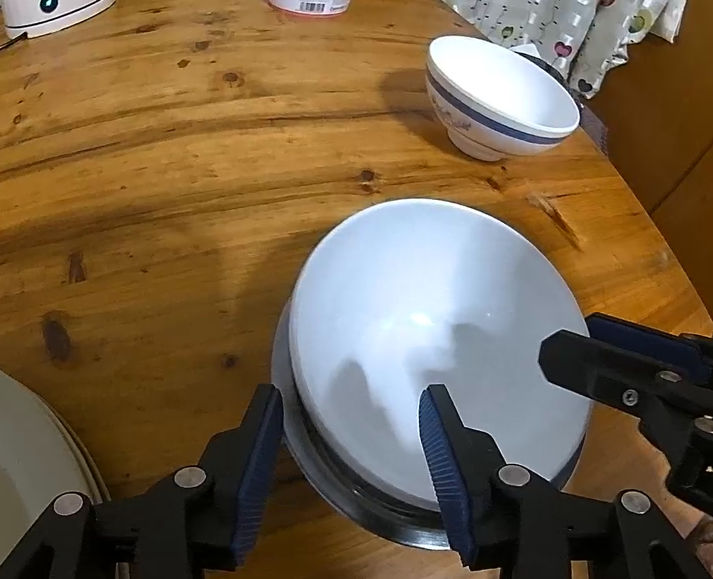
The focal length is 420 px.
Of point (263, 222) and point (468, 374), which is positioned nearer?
point (468, 374)

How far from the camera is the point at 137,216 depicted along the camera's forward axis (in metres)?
0.200

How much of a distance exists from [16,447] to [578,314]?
8.57 inches

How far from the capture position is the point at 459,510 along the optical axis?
0.074 m

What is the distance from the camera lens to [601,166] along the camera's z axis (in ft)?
1.080

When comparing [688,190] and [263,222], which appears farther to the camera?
[688,190]

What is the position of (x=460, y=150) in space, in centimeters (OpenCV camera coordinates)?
(7.4, -9.8, 28.0)

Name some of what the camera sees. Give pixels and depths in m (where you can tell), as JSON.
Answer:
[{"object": "shallow metal bowl", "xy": [350, 487], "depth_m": 0.112}, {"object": "tabletop", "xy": [144, 139], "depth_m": 0.230}, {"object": "big white bowl", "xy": [438, 337], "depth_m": 0.174}, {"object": "blue band", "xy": [497, 125]}]

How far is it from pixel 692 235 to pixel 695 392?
0.957 meters

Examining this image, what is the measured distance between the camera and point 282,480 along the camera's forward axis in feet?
0.501

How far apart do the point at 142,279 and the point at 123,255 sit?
19mm

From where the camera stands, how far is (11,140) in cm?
20.9

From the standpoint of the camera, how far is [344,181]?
24.2 cm

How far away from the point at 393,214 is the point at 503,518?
4.39 inches

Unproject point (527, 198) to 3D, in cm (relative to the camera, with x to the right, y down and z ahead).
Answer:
(12.0, -6.4, 27.3)

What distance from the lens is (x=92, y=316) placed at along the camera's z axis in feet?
0.549

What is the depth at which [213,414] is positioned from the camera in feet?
0.526

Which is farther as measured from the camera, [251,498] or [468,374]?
[468,374]
